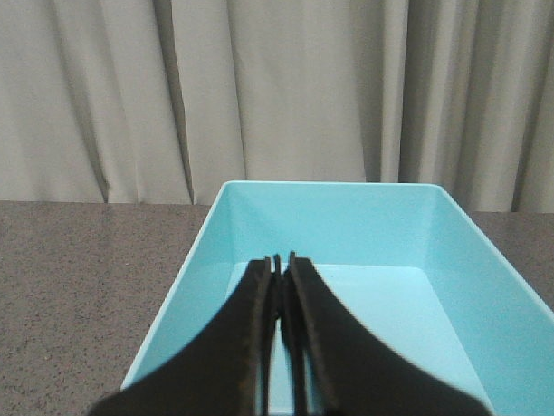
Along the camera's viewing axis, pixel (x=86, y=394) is 35.0 cm out.
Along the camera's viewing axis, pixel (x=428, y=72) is 61.9 cm out.
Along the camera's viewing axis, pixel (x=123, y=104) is 64.2 cm out.
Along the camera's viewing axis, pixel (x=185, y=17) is 57.4 cm out.
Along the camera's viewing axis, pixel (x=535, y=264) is 53.1 cm out.
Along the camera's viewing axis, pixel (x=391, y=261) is 51.2 cm out.
